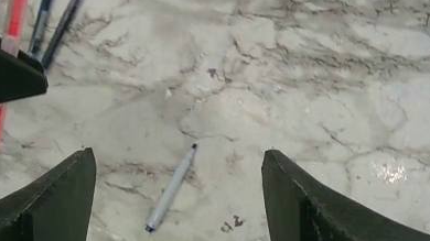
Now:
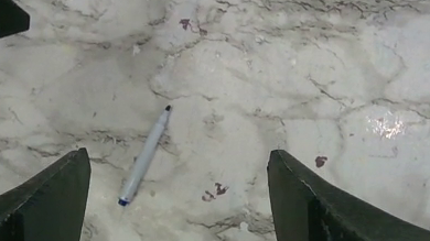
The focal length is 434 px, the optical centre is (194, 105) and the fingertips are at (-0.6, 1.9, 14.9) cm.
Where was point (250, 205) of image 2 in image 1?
[264, 237]
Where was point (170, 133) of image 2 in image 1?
[195, 169]
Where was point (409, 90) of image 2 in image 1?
[411, 140]
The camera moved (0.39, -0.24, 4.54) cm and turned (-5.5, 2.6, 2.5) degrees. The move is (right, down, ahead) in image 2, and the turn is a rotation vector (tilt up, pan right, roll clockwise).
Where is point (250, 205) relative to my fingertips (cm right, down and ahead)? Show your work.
Match in image 1: (264, 237)
Lens distortion: small, but the shift is too small to rely on once the turn is undone
Estimated depth ~ 33.1 cm
Right of the camera = (x - centre x) * depth / focal length = (250 - 194) * 33.1 / 434 = 4.3 cm
Down from the camera = (y - centre y) * depth / focal length = (205 - 105) * 33.1 / 434 = 7.6 cm
From the fingertips = (right, down, depth) - fingertips = (4.3, 7.6, 33.1) - (-0.6, 1.9, 14.9) = (4.9, 5.7, 18.2) cm
Between the fingers? no
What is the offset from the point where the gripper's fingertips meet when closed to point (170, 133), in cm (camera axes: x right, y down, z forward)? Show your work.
Match in image 1: (195, 169)
Lens distortion: small
Corrected for the turn = (195, 169) rotated by (5.5, -2.6, -2.5) degrees = (177, 127)
Shift in x = 177 - 170 = 7 px, too small to triangulate
Estimated depth ~ 34.8 cm
Right of the camera = (x - centre x) * depth / focal length = (170 - 194) * 34.8 / 434 = -1.9 cm
Down from the camera = (y - centre y) * depth / focal length = (133 - 105) * 34.8 / 434 = 2.2 cm
From the fingertips = (right, down, depth) - fingertips = (-1.9, 2.2, 34.8) - (-0.6, 1.9, 14.9) = (-1.3, 0.3, 19.9) cm
Between the fingers? no
